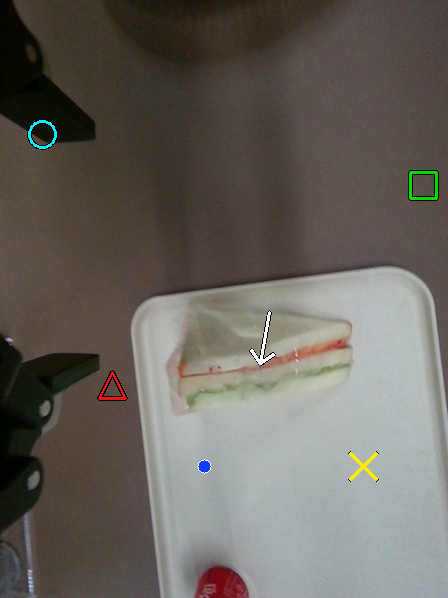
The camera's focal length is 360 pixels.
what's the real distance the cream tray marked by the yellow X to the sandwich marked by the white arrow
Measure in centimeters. 12.4
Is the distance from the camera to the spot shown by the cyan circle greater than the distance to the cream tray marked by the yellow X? no
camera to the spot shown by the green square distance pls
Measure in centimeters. 28.6
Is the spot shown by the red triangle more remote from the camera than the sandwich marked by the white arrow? yes
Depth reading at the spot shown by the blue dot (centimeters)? 34.8
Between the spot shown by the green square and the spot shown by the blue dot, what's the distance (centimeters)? 31.3
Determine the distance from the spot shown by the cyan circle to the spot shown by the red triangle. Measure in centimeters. 29.1
